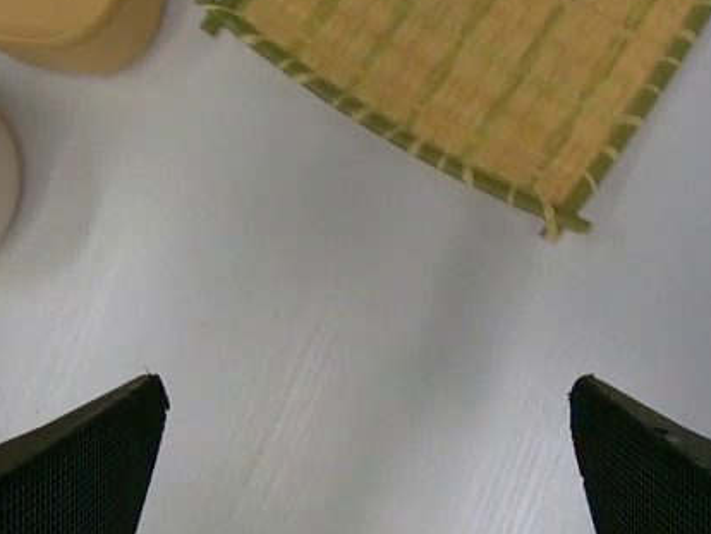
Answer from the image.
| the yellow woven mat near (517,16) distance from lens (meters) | 0.341 |
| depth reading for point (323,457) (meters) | 0.339 |
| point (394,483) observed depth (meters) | 0.333 |
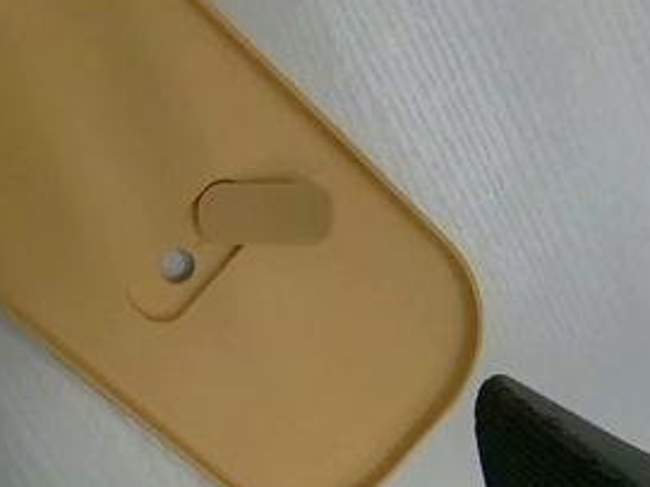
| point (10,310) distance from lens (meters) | 0.256 |
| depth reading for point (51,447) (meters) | 0.267 |
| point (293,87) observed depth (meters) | 0.271 |
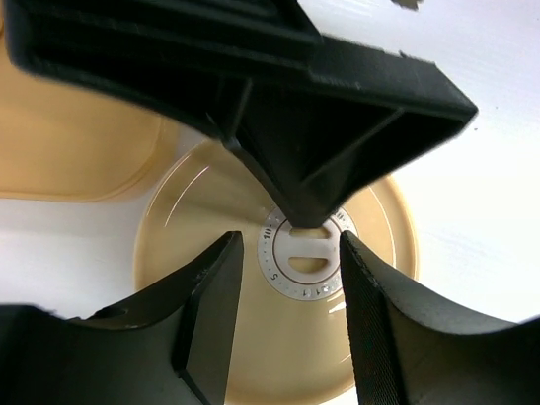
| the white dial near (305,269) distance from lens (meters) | 0.157 |
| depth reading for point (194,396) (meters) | 0.085 |
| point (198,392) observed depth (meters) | 0.088 |
